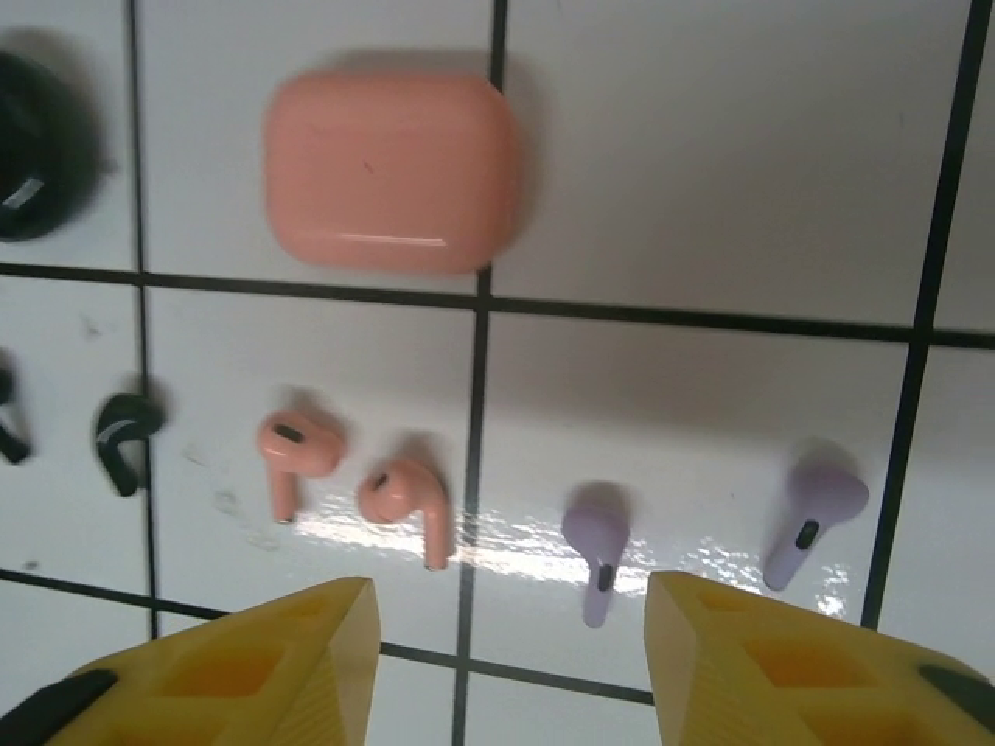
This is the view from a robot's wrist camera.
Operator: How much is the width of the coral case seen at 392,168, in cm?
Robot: Roughly 6.0 centimetres
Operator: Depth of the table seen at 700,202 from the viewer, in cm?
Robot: Roughly 14.0 centimetres
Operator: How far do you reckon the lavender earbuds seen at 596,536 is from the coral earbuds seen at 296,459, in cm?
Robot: Roughly 8.0 centimetres
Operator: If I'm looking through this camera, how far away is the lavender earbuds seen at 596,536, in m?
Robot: Roughly 0.155 metres
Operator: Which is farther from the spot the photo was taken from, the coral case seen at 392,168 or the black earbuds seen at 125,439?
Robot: The black earbuds
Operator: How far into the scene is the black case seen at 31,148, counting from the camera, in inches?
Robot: Roughly 6.3 inches
